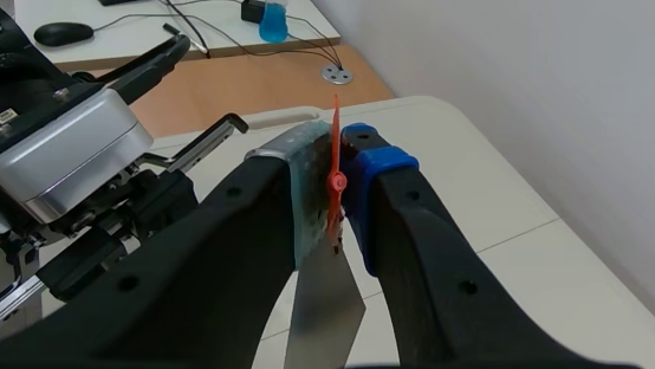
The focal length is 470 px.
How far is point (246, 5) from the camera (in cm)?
116.0
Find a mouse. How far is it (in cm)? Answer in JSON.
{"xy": [60, 33], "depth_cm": 93.7}
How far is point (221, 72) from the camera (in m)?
1.01
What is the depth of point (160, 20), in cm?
108.7
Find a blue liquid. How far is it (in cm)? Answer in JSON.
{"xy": [273, 27], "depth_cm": 113.0}
